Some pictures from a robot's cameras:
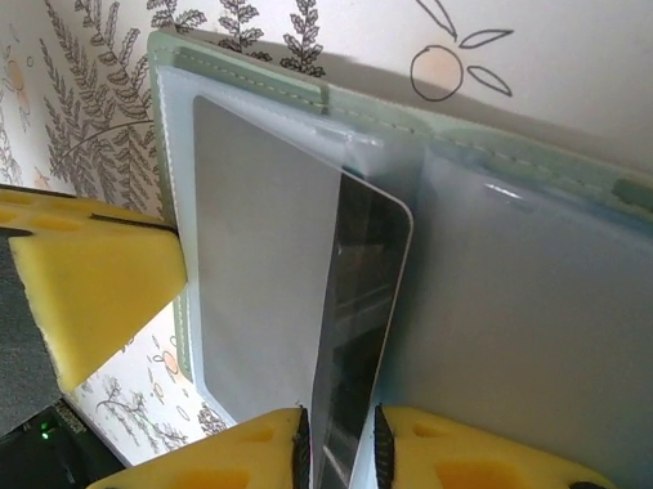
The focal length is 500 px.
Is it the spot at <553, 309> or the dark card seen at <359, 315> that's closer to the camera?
The spot at <553, 309>
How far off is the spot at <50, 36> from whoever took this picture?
Roughly 155 mm
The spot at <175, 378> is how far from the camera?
Roughly 180 mm
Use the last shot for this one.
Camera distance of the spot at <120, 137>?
Roughly 146 mm
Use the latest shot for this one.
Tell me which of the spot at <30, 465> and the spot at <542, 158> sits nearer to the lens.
The spot at <542, 158>
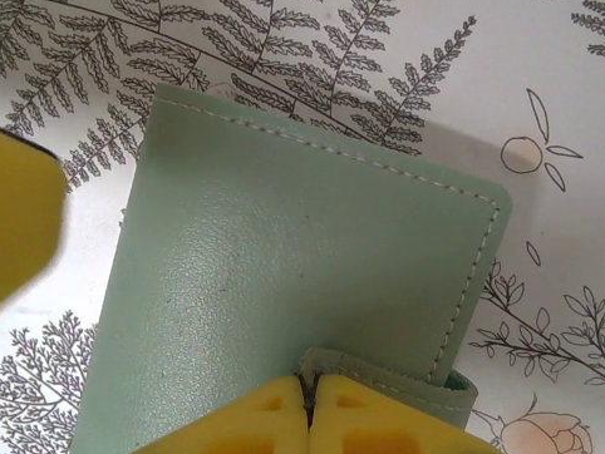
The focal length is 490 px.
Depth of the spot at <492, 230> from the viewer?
Roughly 92 mm
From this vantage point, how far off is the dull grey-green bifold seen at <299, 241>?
Roughly 96 mm
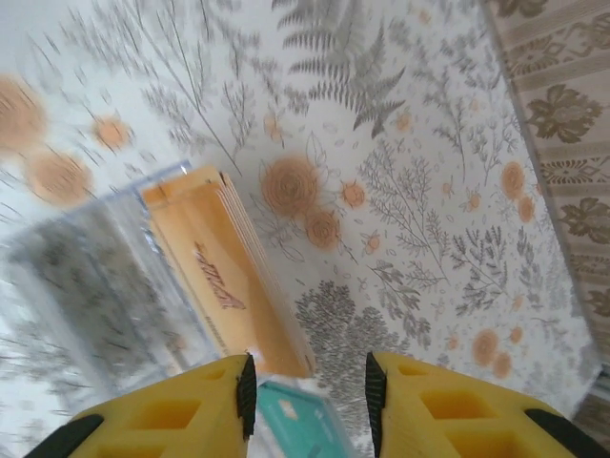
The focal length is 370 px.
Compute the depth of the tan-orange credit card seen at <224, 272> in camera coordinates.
Roughly 148 mm
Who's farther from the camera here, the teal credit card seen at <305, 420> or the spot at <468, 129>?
The spot at <468, 129>
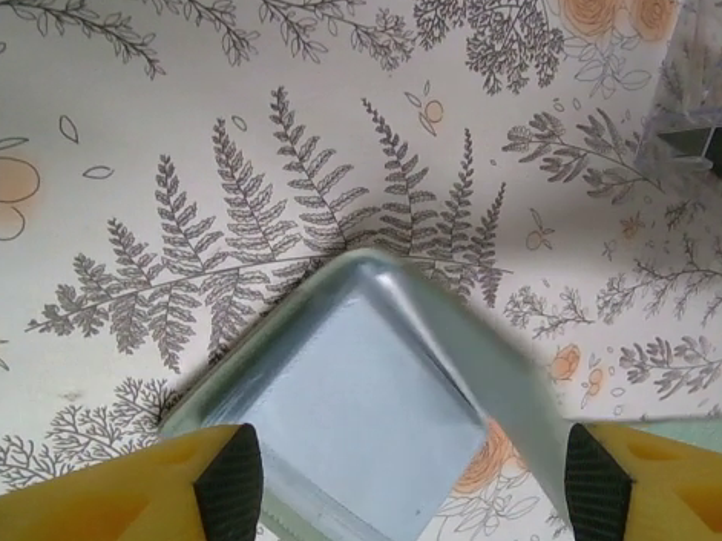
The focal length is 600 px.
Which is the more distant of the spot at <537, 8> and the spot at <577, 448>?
The spot at <537, 8>
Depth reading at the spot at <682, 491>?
Roughly 69 mm
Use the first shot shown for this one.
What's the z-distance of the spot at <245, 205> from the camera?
Roughly 102 mm
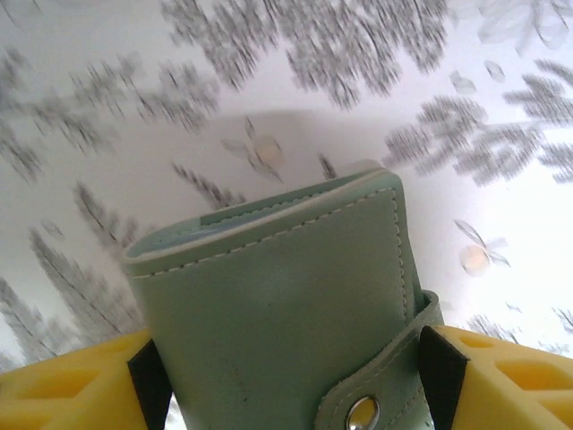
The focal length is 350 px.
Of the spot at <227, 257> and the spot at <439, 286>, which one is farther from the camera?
The spot at <439, 286>
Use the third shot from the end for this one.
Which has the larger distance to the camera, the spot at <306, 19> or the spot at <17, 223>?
The spot at <306, 19>
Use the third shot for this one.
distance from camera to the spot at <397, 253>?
Roughly 326 mm
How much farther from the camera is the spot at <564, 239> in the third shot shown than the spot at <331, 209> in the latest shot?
403 mm
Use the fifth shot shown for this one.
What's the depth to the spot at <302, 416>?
Roughly 87 mm
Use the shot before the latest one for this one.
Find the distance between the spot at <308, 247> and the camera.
Roughly 189 mm
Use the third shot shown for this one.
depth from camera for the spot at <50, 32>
Roughly 198 mm
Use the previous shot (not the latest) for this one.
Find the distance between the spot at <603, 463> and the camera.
Roughly 78 mm
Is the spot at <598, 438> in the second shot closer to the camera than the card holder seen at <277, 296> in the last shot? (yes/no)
No
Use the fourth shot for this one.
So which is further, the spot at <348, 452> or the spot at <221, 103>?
The spot at <348, 452>
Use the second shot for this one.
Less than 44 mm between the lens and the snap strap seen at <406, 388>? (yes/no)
No
